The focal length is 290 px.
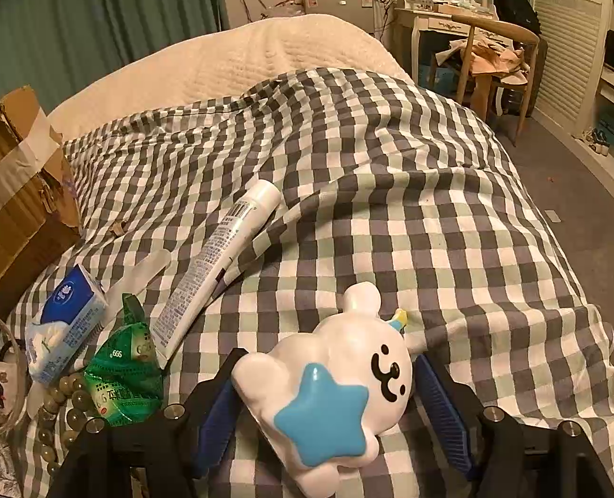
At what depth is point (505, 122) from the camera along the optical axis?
1.53m

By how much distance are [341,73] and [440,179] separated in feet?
0.47

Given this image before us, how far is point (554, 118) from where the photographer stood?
4.541 ft

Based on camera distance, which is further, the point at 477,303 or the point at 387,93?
the point at 387,93

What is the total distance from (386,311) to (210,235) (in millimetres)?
115

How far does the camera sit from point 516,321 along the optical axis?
3.68 inches

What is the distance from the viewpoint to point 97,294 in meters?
0.14

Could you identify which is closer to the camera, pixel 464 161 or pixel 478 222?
pixel 478 222

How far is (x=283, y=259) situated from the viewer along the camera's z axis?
0.478 feet

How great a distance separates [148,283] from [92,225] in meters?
0.12

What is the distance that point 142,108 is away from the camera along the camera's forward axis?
308mm

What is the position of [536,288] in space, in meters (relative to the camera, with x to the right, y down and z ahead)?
(0.108, 0.016, 0.107)

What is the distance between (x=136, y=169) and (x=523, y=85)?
165.3 cm

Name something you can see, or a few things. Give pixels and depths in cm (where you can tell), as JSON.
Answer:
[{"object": "bead string", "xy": [69, 401]}, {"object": "white tube", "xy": [221, 258], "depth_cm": 14.5}, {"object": "blue star", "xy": [330, 382], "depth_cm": 7.5}, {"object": "green sachet", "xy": [126, 377], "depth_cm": 9.7}, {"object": "checked cloth", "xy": [406, 173], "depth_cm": 14.6}, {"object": "blue tissue pack", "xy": [66, 310]}]

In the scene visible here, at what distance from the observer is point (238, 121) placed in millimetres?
259

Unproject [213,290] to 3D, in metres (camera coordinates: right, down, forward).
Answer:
(-0.047, 0.020, 0.140)

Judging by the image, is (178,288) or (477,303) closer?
(477,303)

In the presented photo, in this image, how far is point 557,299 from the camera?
98 mm
